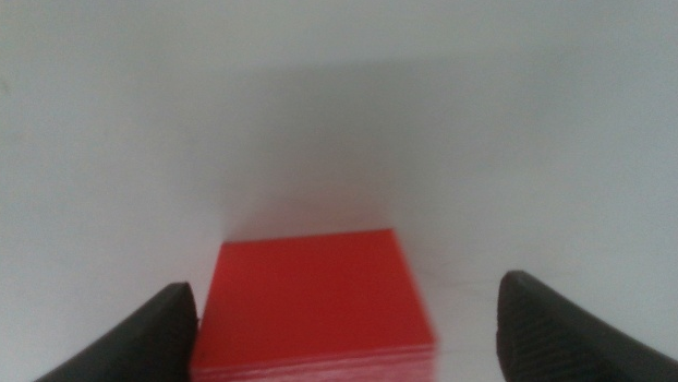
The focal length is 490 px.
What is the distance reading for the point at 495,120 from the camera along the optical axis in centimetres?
13.6

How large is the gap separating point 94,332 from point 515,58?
0.456ft

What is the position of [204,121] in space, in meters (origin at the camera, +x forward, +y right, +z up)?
(0.123, -0.034, 0.017)

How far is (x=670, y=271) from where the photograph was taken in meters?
0.160

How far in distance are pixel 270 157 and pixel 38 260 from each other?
6.7 centimetres

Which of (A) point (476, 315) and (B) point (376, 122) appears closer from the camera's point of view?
(B) point (376, 122)

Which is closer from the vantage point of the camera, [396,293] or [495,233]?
[396,293]

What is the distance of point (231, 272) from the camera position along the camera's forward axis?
0.127 meters

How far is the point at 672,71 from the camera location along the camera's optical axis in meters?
0.137

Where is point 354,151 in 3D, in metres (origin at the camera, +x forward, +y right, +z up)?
(0.133, 0.004, 0.011)

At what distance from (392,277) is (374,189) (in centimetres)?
2.6

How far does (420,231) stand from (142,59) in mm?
87

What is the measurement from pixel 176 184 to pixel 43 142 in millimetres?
32

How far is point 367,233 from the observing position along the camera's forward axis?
0.143 meters

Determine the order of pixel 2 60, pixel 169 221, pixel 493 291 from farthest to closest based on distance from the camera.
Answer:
1. pixel 493 291
2. pixel 169 221
3. pixel 2 60

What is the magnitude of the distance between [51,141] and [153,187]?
25mm

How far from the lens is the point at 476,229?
5.78 inches

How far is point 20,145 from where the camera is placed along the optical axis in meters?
0.119

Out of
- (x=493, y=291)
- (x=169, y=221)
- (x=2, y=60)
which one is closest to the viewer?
(x=2, y=60)

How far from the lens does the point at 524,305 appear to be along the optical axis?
0.340 feet

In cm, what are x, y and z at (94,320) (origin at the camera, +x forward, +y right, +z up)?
(14.0, -6.9, -3.7)

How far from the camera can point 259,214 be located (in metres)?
0.136

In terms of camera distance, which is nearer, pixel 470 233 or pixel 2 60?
pixel 2 60
